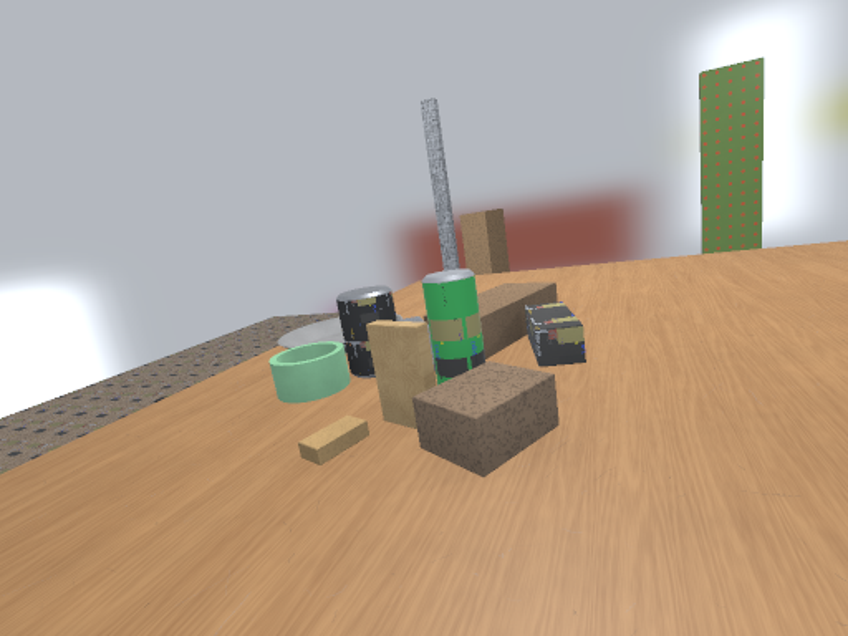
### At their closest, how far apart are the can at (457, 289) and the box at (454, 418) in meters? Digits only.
0.016

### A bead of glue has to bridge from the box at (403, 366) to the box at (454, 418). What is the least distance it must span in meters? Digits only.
0.011

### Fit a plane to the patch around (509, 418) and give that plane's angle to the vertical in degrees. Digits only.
0

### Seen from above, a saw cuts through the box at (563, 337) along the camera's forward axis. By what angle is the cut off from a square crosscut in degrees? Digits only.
83

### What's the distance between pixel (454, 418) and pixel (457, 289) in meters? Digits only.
0.136

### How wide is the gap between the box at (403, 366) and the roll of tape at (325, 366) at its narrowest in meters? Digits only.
0.116

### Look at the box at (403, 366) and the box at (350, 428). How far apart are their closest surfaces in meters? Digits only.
0.028

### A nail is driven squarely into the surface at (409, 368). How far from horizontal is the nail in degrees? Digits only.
0

